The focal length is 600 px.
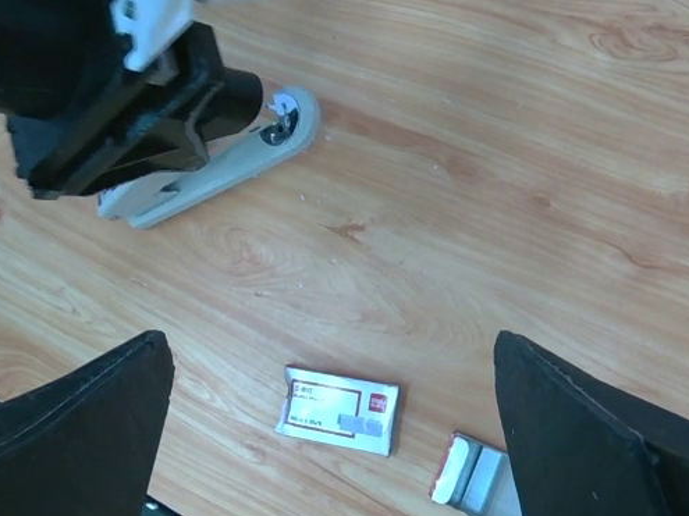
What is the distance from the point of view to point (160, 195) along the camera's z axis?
360mm

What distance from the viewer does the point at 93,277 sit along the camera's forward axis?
0.40 metres

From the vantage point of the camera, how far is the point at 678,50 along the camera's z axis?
33.2cm

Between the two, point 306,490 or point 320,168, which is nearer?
point 306,490

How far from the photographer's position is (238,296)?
37.2 cm

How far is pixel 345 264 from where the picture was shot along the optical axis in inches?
14.14

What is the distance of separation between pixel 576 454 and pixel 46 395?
8.8 cm

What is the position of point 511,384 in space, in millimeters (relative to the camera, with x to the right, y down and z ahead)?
(37, 28, 132)

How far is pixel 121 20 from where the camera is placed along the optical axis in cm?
18.8

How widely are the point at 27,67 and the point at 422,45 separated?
0.24m

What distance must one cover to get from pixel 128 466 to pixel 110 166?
0.531 ft

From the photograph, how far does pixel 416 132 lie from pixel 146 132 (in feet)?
0.60

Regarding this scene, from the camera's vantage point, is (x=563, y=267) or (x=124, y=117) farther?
(x=563, y=267)

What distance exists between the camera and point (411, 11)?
37.0 centimetres

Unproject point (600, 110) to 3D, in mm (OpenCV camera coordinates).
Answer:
(143, -82, 338)

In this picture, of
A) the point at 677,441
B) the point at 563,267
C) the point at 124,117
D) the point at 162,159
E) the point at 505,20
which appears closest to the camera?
the point at 677,441

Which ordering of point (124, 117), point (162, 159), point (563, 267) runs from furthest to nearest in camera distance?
1. point (563, 267)
2. point (162, 159)
3. point (124, 117)

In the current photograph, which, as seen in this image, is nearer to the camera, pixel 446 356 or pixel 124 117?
pixel 124 117

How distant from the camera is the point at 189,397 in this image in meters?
0.37

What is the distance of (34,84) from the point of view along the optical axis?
193 mm

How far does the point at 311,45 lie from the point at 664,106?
8.26 inches

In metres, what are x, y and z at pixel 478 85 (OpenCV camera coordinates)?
(0.078, -0.101, 0.355)

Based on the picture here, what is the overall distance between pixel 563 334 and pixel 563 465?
0.24 m
